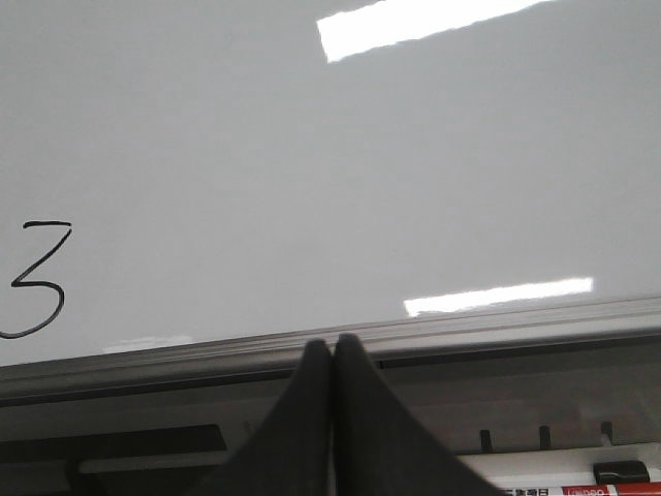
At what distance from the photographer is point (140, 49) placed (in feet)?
1.18

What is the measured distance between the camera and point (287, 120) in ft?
1.07

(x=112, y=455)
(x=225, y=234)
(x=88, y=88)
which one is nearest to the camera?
(x=225, y=234)

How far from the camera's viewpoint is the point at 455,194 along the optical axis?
0.29 meters

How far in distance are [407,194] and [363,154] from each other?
3.8 cm

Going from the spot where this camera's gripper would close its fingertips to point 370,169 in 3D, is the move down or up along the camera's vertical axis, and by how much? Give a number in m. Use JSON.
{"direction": "up", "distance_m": 0.073}

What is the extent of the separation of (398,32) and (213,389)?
0.25m

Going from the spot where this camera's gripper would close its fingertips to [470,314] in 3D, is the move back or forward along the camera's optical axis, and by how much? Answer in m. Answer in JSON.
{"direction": "forward", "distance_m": 0.167}

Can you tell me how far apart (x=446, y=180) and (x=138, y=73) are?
22.7 centimetres

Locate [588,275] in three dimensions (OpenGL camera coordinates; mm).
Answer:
(136, -20, -274)

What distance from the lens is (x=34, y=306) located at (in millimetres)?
349

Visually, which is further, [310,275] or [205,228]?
[205,228]

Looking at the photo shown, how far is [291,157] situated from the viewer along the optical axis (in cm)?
32.1

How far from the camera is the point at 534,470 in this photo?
0.36m

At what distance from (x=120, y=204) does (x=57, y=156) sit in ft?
0.21

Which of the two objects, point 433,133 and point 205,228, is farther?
point 205,228

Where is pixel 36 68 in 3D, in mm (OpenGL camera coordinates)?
(-222, 125, -380)

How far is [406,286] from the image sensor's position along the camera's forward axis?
294 mm

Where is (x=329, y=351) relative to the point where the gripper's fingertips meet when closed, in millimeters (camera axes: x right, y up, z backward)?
(-2, 7, 10)

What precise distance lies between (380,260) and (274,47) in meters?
0.16

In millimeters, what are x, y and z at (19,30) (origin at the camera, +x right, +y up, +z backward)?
(-242, 158, -390)

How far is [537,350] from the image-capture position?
27.6cm

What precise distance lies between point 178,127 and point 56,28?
0.14 meters

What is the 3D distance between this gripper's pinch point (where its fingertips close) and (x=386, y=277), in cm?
18.2

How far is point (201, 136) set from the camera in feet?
1.11

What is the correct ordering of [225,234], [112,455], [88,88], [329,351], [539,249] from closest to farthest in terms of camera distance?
[329,351] → [539,249] → [225,234] → [88,88] → [112,455]

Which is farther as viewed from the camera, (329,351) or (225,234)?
(225,234)
